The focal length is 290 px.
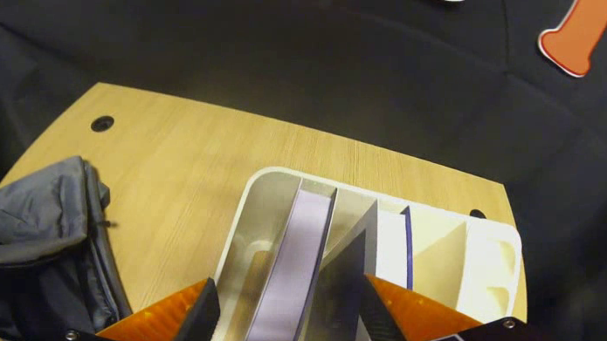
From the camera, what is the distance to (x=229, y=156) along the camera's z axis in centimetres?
50.1

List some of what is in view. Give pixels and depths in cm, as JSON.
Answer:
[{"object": "shelf", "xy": [496, 256], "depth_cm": 26.4}]

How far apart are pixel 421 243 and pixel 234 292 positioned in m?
0.255

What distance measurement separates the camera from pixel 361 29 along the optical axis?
360mm

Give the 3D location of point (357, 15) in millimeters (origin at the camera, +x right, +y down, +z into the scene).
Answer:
(83, -252, 340)

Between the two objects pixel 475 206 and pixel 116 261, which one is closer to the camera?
pixel 116 261

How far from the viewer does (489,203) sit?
0.535 m

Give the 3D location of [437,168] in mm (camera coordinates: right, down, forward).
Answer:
(298, -4, 572)

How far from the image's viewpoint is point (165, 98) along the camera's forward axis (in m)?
0.579

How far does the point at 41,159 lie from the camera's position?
408 millimetres

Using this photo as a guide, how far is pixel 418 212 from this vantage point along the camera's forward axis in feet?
0.930

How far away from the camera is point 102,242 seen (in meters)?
0.305

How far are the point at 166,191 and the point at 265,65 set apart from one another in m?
0.304

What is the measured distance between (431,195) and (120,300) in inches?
22.23

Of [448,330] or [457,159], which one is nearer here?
[448,330]

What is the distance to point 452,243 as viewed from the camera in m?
0.278

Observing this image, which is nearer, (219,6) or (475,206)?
(219,6)

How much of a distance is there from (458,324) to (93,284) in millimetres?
384
